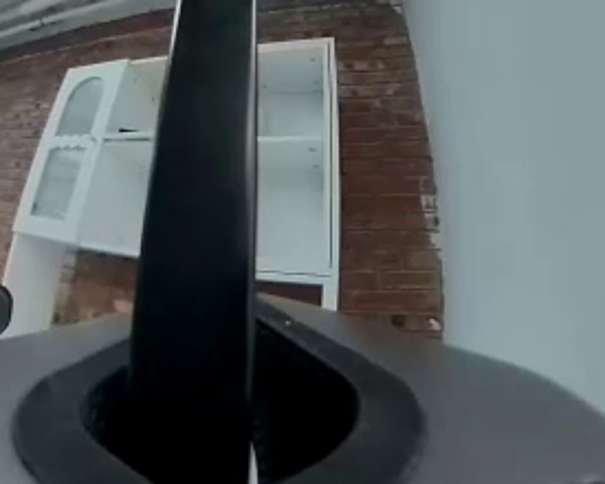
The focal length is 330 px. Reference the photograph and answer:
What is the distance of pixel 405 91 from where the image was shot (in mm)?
1185

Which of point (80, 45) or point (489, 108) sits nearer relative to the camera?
point (489, 108)

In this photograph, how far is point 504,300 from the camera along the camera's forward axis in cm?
67.0

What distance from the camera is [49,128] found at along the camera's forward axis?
93.5 centimetres

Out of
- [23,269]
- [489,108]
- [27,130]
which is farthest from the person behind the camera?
[27,130]

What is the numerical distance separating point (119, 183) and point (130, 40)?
1.01m

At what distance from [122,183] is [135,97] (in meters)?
0.33

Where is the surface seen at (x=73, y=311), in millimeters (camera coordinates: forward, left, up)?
(1161, 856, -326)

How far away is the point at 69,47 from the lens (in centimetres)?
144.9

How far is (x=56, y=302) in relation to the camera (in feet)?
3.78

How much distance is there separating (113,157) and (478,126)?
1060 millimetres

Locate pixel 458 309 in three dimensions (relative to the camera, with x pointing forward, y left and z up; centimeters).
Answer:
(93.5, -42.0, -19.5)

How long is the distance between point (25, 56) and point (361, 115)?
2.22 m

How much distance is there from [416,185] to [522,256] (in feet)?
1.89

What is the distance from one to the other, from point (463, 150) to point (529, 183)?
0.33 m

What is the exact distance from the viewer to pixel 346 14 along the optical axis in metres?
1.27

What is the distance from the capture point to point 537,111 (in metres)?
0.48

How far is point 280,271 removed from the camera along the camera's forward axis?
789 mm

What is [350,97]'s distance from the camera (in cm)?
119.9

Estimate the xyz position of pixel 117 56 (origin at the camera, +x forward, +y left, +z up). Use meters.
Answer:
(1.386, 0.977, 0.940)

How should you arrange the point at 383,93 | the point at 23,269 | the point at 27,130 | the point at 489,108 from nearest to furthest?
the point at 489,108 → the point at 23,269 → the point at 383,93 → the point at 27,130

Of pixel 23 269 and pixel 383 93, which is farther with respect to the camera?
pixel 383 93

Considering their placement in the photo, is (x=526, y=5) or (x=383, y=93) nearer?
(x=526, y=5)
